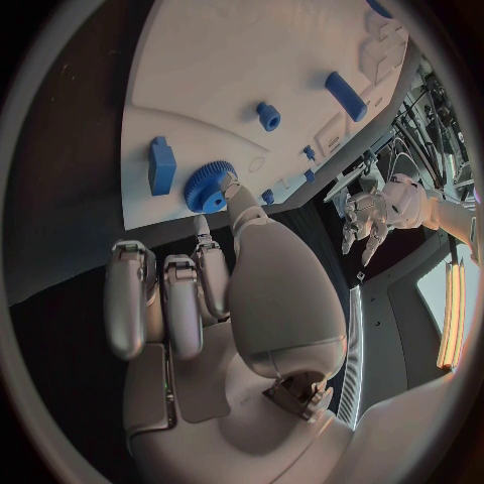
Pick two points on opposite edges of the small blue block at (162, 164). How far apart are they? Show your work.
True size ≈ 3.1 cm
Edges: (162, 136), (162, 195)
Apparent size = 195 − 136 = 59 px
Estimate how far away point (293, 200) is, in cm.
45.8
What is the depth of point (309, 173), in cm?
26.9
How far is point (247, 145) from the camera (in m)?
0.121
